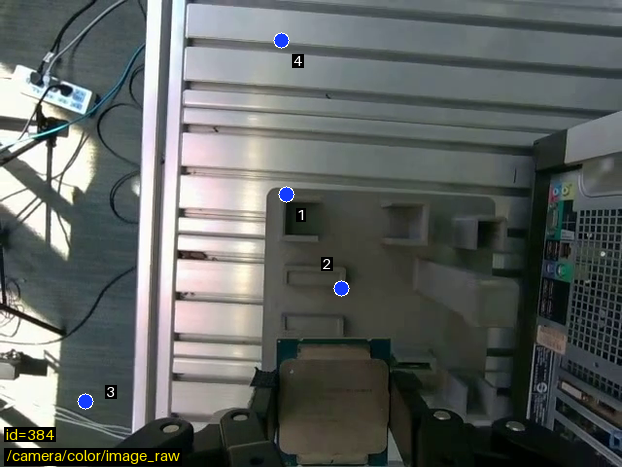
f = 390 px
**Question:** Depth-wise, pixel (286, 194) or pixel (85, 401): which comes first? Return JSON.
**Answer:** {"result": "pixel (286, 194)"}

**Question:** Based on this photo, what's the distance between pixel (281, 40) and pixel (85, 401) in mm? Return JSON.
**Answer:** {"result_mm": 1301}

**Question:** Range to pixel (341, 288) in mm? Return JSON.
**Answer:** {"result_mm": 364}

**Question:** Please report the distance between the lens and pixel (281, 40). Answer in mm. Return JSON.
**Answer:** {"result_mm": 359}

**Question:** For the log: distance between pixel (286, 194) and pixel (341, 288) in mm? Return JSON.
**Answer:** {"result_mm": 104}

